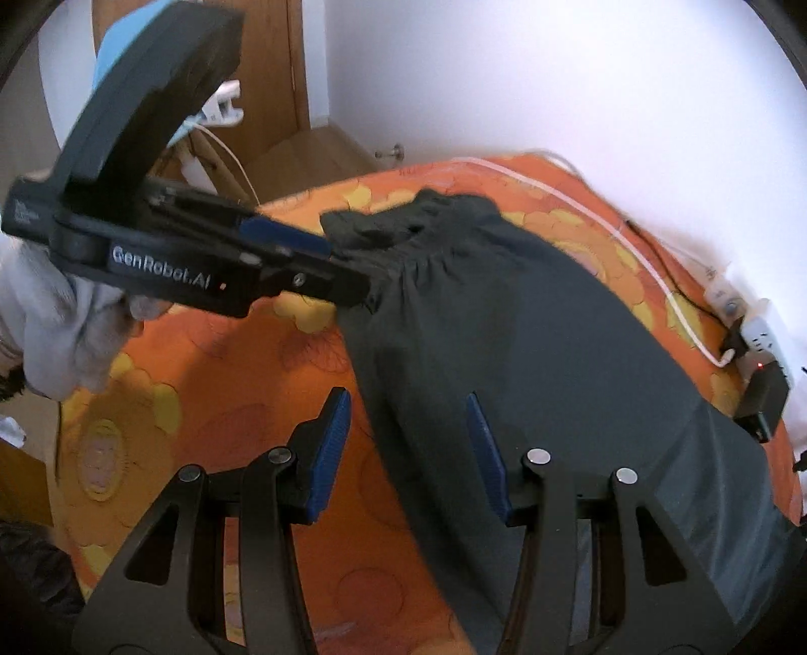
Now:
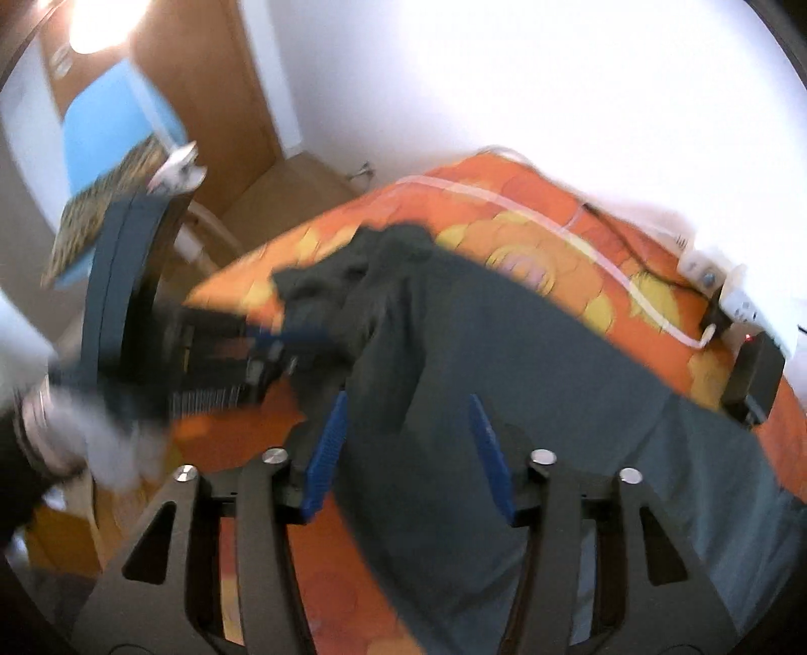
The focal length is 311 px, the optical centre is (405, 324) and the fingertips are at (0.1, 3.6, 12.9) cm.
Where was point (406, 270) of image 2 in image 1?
[474, 238]
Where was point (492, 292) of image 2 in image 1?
[561, 271]
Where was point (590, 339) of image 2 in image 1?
[645, 335]
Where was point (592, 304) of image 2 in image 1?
[638, 308]
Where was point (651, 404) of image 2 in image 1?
[688, 404]
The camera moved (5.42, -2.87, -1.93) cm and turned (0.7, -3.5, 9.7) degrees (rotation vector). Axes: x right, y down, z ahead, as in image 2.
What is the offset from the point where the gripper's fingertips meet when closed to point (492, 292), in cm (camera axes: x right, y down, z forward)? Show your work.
Match in image 1: (561, 271)
Lens distortion: too large to triangulate
Depth by eye ~ 20.4 cm
Right of the camera ~ 5.9 cm
Down from the camera ~ -2.2 cm
From the fingertips = (right, down, depth) - fingertips = (5.9, -2.2, 20.4) - (0.1, 3.6, 12.9) = (5.8, -5.8, 7.5) cm
Between the fingers? no
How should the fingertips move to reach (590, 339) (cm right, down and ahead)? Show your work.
Match in image 1: (645, 335)
Lens distortion: too large to triangulate
Depth by eye ~ 18.1 cm
Right of the camera ~ 12.4 cm
Down from the camera ~ 1.0 cm
From the fingertips = (right, down, depth) - fingertips = (12.4, 1.0, 18.1) - (0.1, 3.6, 12.9) = (12.3, -2.6, 5.2) cm
Between the fingers? no
